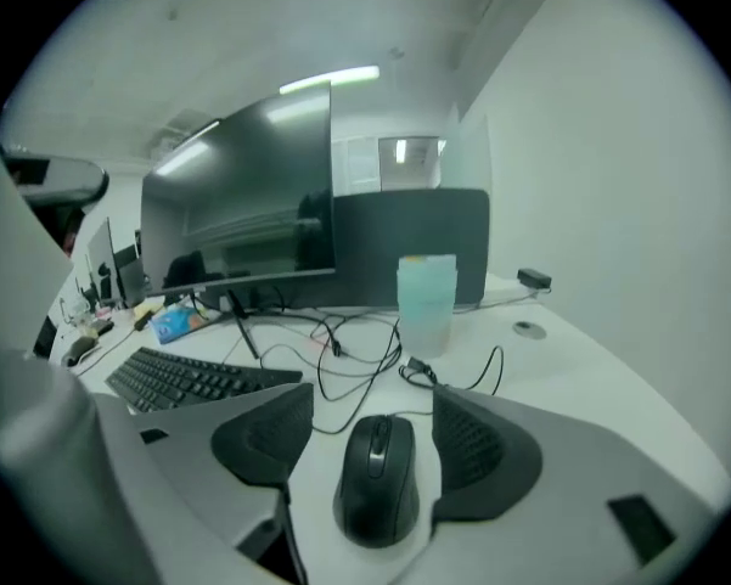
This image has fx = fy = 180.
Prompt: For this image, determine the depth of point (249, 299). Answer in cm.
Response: 51.5 centimeters

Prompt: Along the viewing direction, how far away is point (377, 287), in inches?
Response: 17.1 inches

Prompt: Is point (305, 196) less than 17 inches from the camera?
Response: Yes

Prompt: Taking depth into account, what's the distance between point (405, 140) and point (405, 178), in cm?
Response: 67.0 centimeters

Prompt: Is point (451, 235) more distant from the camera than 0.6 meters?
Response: No

